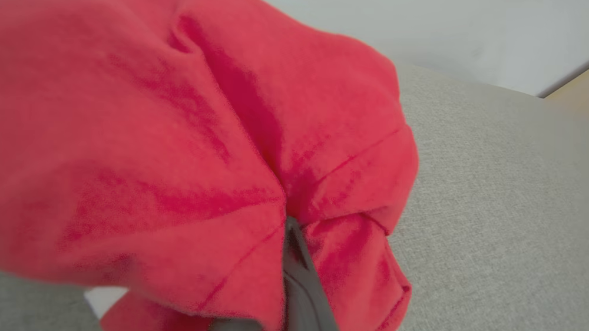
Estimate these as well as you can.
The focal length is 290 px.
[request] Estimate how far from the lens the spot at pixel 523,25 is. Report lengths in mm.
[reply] 548 millimeters.
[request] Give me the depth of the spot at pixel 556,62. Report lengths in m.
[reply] 0.63 meters.
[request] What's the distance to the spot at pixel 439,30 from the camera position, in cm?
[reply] 53 centimeters.
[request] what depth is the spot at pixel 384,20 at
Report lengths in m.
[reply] 0.50 meters.
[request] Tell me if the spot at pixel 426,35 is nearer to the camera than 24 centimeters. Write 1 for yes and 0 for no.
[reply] 0
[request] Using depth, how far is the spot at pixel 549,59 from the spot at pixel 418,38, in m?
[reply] 0.32 meters.
